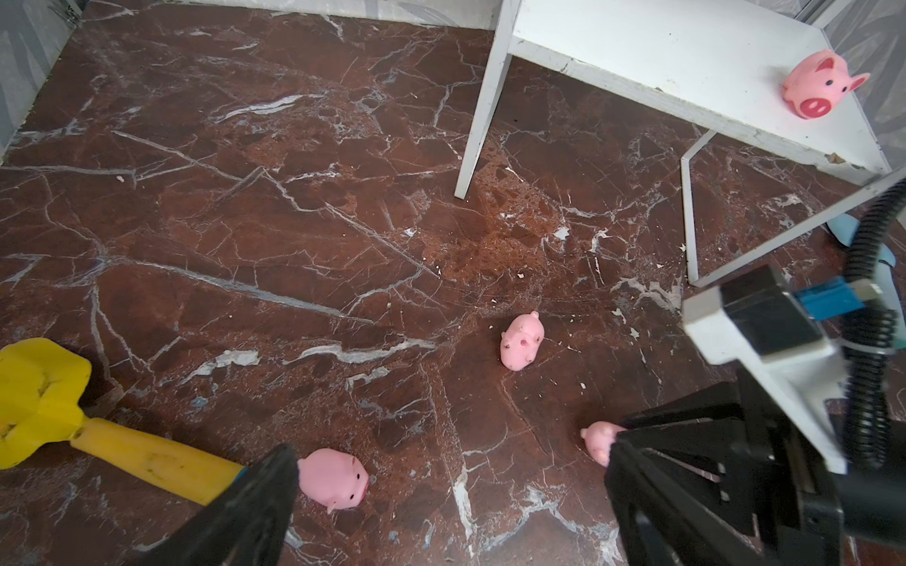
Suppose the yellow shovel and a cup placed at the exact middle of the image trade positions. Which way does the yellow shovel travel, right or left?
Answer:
right
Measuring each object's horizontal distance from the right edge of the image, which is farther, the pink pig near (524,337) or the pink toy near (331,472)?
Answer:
the pink toy
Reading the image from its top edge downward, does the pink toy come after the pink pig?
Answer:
yes
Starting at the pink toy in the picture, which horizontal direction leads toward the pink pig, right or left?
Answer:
right
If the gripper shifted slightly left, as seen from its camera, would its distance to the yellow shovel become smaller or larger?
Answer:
smaller
